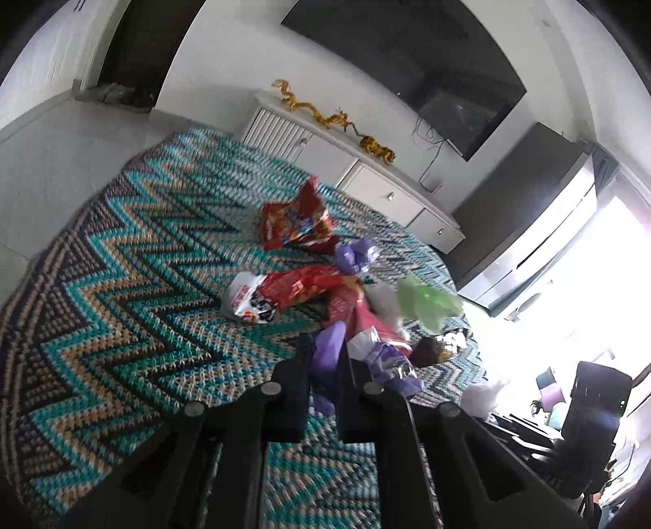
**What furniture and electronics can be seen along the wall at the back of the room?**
A white cabinet and a wall-mounted black screen

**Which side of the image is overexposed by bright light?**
The right side is washed out by bright light.

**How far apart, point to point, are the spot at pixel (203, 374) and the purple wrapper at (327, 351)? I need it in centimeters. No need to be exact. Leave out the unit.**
8

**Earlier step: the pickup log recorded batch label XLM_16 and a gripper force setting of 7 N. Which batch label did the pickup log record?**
XLM_16

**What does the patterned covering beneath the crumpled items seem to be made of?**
It seems to be made of woven fabric.

